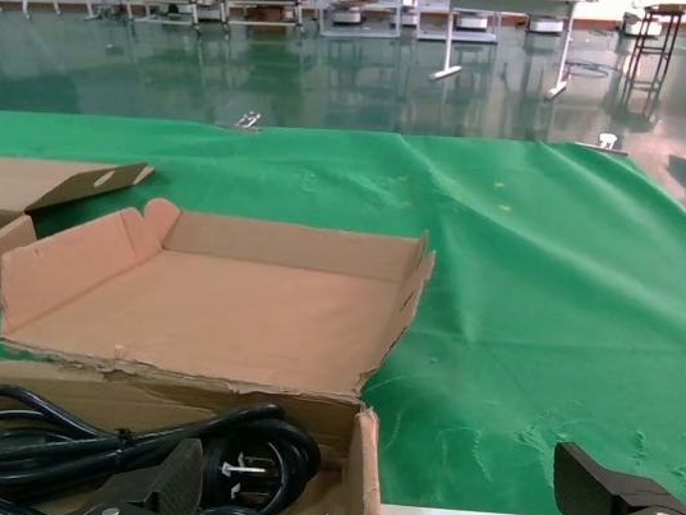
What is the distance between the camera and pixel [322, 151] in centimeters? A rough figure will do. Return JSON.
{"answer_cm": 65}
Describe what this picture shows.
An open cardboard box holding a bundled black power cable sits on a green-covered table, with another open cardboard box at the left and a shiny floor with furniture legs in the background.
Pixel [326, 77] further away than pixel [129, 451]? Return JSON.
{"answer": true}
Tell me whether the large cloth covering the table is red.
No, it's green.
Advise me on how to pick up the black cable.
Grip the bundled section and lift it straight up.
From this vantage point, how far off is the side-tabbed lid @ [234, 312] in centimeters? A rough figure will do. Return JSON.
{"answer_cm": 36}
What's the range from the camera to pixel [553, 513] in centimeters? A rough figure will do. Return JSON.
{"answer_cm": 25}
